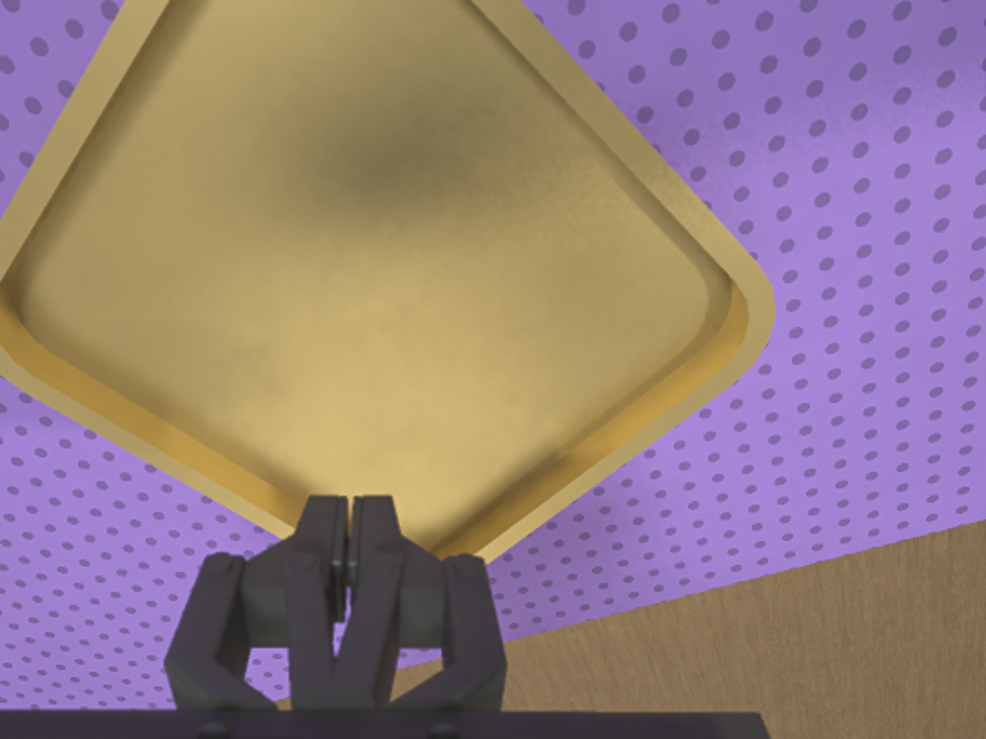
can u tell if point (572, 255) is left or right of gripper
right
What about the tray near (364, 266), within 200 mm of the jaw tips? Write 1 for yes and 0 for no.
1
Still short of point (572, 255) after the jaws advance 36 mm straight ahead? Write 1 for yes and 0 for no.
1
what sideways move puts the gripper in line with point (641, 547)?
right: 106 mm
How far does the TCP still need to travel forward to reach the level of point (641, 547)?
94 mm
